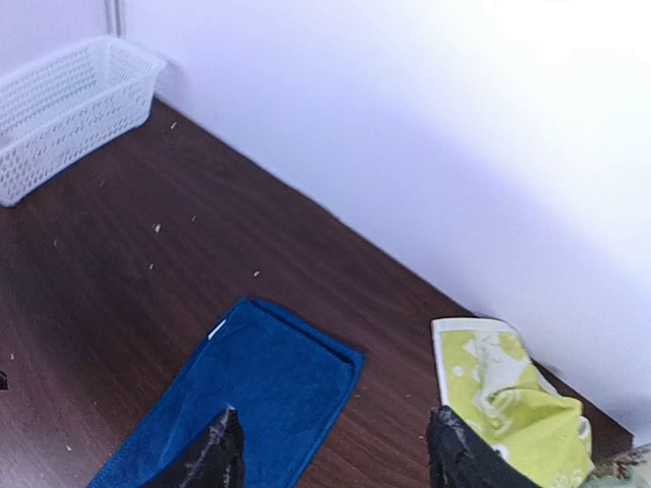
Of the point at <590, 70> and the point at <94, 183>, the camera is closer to the point at <590, 70>.
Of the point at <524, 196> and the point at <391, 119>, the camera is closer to the point at <524, 196>.
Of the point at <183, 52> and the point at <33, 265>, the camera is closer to the point at <33, 265>.
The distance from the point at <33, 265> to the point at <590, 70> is 58.8cm.
